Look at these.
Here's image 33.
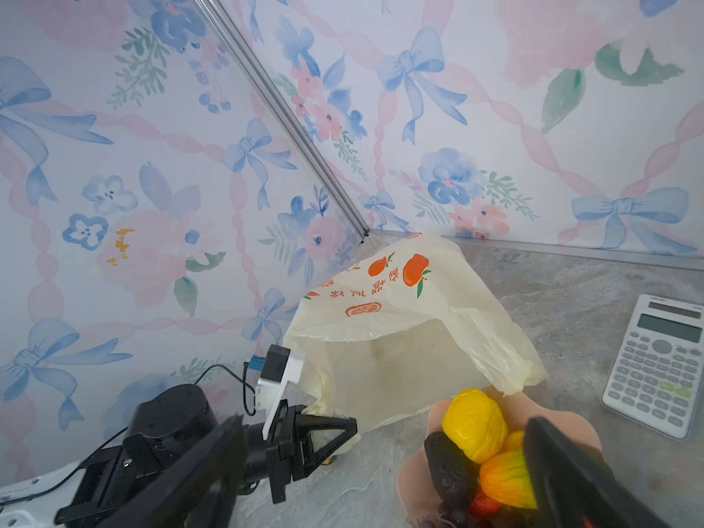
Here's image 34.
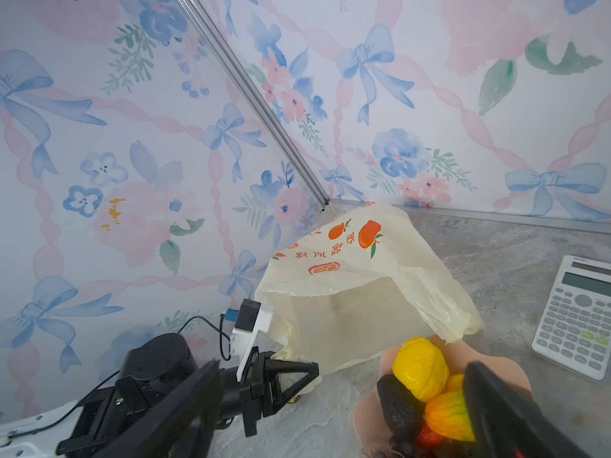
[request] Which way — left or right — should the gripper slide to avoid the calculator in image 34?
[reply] Left
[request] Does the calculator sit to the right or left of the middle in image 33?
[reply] Right
